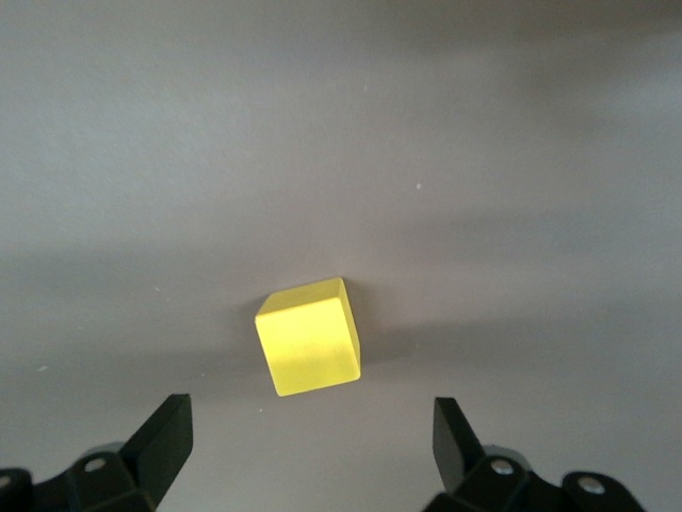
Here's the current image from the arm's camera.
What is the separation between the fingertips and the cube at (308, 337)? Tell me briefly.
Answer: Distance from the claw tips to the cube at (308, 337) is estimated at 6.4 cm.
